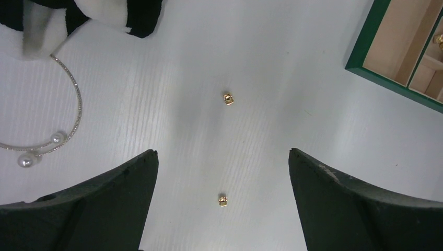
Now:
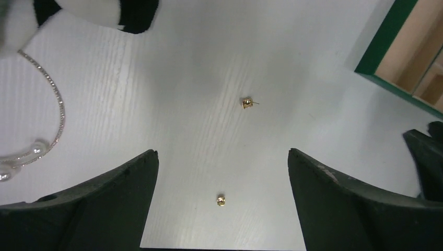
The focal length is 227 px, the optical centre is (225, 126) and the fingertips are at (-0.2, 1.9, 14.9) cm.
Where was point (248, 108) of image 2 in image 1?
[231, 104]
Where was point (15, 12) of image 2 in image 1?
[51, 23]
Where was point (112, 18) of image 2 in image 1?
[120, 21]
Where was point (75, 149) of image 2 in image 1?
[88, 141]
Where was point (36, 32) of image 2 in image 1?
[66, 39]
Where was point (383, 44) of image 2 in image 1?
[367, 39]
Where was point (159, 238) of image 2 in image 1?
[162, 239]
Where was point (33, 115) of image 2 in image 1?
[56, 109]
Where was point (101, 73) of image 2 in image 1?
[113, 74]
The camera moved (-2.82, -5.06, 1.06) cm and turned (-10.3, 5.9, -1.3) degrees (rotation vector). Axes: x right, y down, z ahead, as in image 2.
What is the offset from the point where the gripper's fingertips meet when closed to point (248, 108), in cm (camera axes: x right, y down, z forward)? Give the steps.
Same point in image 1: (231, 104)
Lens distortion: small
With the camera's turn undone = (231, 104) rotated by (10.3, -5.9, 1.3) degrees = (208, 61)
Parallax in y = 61 − 108 = -47 px
Pixels from centre = 61 − 126 = -65 px
Depth = (focal length × move down − pixels from centre × move ahead) ÷ parallax = (227 × (-5.06) − (-65) × 1.06) ÷ (-47) = (-1148.62 − (-68.9)) ÷ (-47) = -1079.72 ÷ (-47) = 23.0 cm
Right of the camera = (x − centre x) × depth ÷ focal length = (248 − 225) × 23.0 ÷ 227 = 2.3 cm
Down from the camera = (y − centre y) × depth ÷ focal length = (108 − 126) × 23.0 ÷ 227 = -1.8 cm
Offset = (right, down, depth) − fingertips = (2.3, -1.8, 23.0) − (-0.2, 1.9, 14.9) = (2.5, -3.7, 8.1) cm
Is that point where the fingertips would close? no
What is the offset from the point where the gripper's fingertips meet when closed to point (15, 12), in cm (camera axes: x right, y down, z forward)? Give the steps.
Same point in image 1: (51, 23)
Lens distortion: small
With the camera's turn undone = (51, 23) rotated by (10.3, -5.9, 1.3) degrees = (-10, -50)
Parallax in y = -50 − 12 = -62 px
Pixels from centre = -50 − 126 = -176 px
Depth = (focal length × move down − pixels from centre × move ahead) ÷ parallax = (227 × (-5.06) − (-176) × 1.06) ÷ (-62) = (-1148.62 − (-186.56)) ÷ (-62) = -962.06 ÷ (-62) = 15.5 cm
Right of the camera ≈ -14.5 cm
Down from the camera ≈ -7.8 cm
Offset = (right, down, depth) − fingertips = (-14.5, -7.8, 15.5) − (-0.2, 1.9, 14.9) = (-14.3, -9.7, 0.6) cm
Is that point where the fingertips would close? no
